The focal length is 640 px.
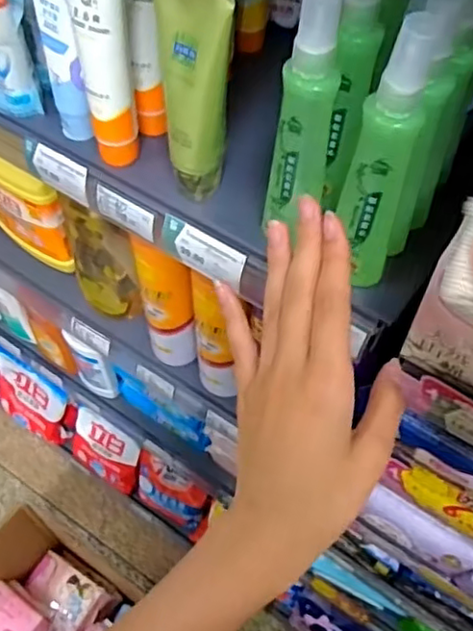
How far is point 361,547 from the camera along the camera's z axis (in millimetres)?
847

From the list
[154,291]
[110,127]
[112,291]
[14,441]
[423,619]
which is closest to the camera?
[110,127]

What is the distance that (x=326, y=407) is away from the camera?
298 millimetres

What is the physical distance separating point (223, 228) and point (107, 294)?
29.3cm

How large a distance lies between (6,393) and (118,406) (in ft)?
1.273

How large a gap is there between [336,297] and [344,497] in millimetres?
94

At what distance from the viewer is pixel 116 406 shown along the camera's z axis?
1156mm

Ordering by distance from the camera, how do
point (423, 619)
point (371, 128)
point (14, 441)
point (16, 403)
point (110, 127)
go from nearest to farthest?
point (371, 128) → point (110, 127) → point (423, 619) → point (16, 403) → point (14, 441)

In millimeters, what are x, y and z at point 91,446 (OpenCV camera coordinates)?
(-312, 283, 1349)

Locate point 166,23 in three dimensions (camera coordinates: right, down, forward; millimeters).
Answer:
(-43, -177, 397)

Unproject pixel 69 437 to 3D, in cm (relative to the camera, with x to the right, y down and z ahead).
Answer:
(-37.8, 27.5, 141.4)

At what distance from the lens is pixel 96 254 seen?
72.0 centimetres

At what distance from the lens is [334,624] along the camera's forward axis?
1.137 m

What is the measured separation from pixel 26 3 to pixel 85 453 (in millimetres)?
1068

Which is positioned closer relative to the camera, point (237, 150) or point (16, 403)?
point (237, 150)

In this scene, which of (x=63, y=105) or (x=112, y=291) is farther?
(x=112, y=291)

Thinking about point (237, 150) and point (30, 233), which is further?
point (30, 233)

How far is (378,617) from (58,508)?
80.3 cm

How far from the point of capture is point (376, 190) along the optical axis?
1.255 ft

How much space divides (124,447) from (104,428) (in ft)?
0.195

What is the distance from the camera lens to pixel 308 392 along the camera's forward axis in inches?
11.75

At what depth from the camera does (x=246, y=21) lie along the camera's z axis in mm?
555

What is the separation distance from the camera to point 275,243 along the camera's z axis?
1.102 ft
